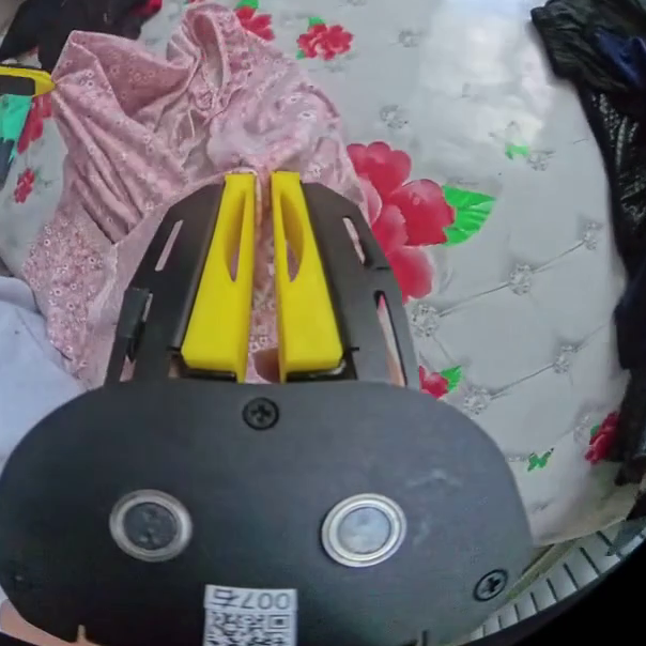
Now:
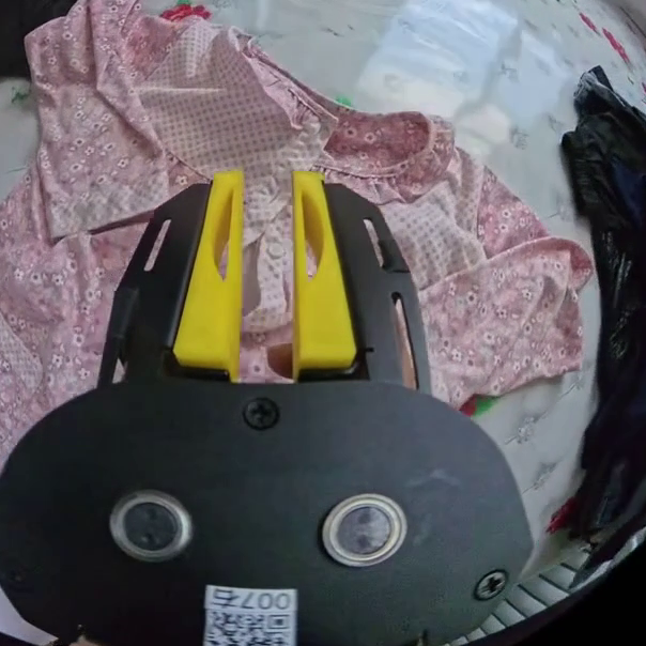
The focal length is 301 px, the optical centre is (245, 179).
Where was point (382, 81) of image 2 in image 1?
[348, 3]
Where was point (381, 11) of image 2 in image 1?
out of view
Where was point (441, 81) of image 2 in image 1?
out of view
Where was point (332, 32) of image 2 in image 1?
out of view
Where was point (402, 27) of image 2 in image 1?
out of view
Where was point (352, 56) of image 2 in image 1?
out of view
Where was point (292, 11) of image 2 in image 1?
out of view
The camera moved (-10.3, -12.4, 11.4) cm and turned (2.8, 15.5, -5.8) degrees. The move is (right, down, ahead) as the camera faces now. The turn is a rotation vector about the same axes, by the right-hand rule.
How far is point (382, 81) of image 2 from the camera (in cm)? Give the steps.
Match in image 1: (348, 3)
Lens distortion: too large to triangulate
Depth by eye ≈ 35.0 cm
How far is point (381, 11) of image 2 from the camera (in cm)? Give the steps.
Match in image 1: out of view, so can't triangulate
Depth by eye ≈ 40.9 cm
